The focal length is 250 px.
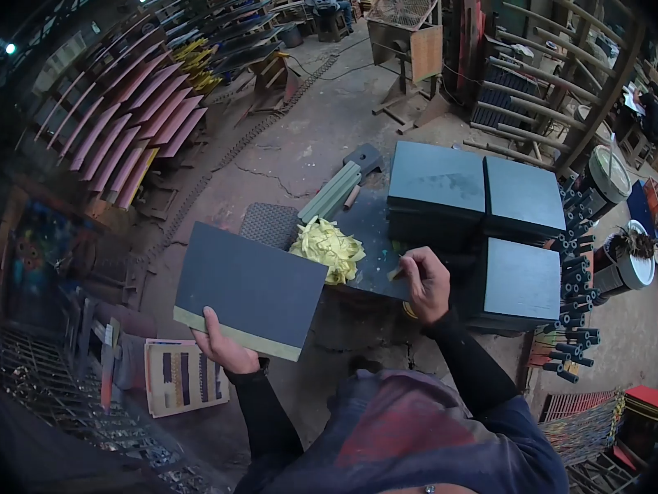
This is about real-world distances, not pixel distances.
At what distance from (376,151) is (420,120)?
56.1 cm

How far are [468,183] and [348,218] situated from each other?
1.283 ft

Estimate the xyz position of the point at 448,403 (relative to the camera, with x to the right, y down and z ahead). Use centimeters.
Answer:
(20.5, 26.8, 33.6)

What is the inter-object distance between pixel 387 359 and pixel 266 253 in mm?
1238

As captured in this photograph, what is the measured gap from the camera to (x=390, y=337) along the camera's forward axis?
1.383 metres

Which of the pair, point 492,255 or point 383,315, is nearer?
point 492,255

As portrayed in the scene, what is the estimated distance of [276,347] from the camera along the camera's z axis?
1.144 feet

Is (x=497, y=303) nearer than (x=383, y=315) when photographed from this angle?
Yes

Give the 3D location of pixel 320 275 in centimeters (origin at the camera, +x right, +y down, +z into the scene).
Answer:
(-1.3, 4.1, 35.6)

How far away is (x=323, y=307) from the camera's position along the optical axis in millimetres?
1387

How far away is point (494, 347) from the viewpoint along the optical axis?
1.210 m

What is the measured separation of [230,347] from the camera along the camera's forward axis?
0.999 feet

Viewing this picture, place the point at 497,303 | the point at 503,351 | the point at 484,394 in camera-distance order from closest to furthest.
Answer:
the point at 484,394
the point at 497,303
the point at 503,351

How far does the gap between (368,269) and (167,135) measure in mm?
2290

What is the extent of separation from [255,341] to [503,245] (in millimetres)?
508

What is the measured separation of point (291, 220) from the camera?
121.0 centimetres

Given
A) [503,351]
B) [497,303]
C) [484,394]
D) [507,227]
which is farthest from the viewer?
[503,351]

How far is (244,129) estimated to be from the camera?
2.388 m

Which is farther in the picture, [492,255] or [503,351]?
[503,351]

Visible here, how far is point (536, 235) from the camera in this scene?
0.441 m

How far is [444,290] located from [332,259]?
0.952ft

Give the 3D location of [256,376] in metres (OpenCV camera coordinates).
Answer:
(-0.105, 0.188, 0.320)

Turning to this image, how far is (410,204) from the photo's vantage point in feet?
1.638
